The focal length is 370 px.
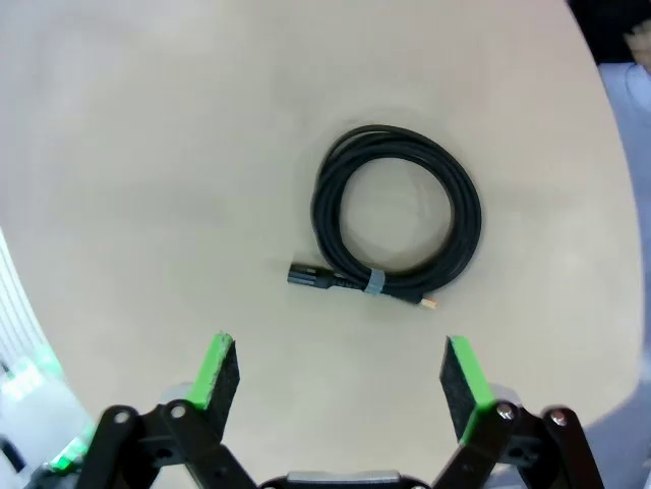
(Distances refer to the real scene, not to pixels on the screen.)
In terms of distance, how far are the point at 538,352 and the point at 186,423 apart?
317mm

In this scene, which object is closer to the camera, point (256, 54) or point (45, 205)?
point (256, 54)

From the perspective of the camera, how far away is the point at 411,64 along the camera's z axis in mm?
245

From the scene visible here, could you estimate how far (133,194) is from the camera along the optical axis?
0.27 meters

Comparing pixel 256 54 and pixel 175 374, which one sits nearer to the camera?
pixel 256 54

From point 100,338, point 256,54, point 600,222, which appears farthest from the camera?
point 100,338

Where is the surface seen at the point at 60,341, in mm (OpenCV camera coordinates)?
(-269, 88, 299)

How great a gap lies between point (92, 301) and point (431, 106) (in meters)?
0.33

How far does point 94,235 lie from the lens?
276mm

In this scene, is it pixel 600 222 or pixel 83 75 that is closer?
pixel 83 75

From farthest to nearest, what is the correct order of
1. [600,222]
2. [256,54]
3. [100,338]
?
[100,338] → [600,222] → [256,54]

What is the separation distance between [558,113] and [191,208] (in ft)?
1.01

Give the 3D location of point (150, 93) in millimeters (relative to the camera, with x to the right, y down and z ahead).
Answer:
(-139, -128, 251)

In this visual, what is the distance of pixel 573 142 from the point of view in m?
0.25

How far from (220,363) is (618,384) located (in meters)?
0.43

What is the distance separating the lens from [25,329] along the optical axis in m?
0.46

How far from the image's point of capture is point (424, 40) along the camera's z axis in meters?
0.24

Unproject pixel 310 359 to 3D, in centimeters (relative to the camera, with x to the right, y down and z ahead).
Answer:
(-1.3, 8.6, 29.6)

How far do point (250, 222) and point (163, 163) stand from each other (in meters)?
0.09

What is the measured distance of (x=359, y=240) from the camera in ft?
0.90

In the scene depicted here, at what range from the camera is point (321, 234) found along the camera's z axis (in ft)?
0.85

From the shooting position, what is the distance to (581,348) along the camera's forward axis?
29.5 centimetres

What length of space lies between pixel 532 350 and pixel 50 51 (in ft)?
1.75
